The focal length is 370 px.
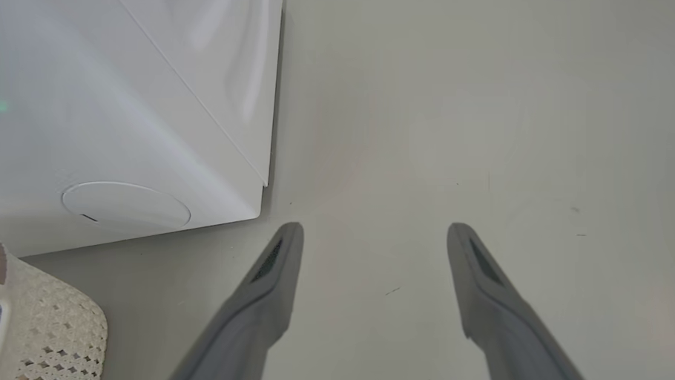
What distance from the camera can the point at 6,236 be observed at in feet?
1.293

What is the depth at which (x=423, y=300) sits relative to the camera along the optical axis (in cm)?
30.7

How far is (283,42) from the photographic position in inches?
20.54

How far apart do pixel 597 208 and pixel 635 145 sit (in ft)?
0.257

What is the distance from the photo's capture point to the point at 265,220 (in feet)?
1.279

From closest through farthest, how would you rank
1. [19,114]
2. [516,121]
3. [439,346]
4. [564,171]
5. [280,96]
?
[19,114] < [439,346] < [564,171] < [516,121] < [280,96]

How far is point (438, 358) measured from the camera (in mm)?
284

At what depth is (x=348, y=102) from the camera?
436mm

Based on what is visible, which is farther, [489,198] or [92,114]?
[489,198]

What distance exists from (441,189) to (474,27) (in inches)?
9.17

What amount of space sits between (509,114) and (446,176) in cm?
9.8

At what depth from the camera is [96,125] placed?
24.3cm

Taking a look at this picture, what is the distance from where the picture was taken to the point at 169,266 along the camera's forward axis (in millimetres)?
401

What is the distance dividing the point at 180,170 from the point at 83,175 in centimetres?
7.7

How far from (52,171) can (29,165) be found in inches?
0.59

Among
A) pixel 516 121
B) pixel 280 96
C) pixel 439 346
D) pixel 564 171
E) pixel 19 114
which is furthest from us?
pixel 280 96

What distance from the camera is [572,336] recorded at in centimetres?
26.3

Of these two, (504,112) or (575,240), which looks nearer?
(575,240)

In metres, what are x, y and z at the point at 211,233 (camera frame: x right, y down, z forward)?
(-0.134, 0.046, 0.403)

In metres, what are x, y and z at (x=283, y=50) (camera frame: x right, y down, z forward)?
(-0.076, -0.199, 0.514)

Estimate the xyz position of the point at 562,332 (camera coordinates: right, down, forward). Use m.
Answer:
(0.172, 0.109, 0.266)

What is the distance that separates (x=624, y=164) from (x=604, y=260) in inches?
3.79
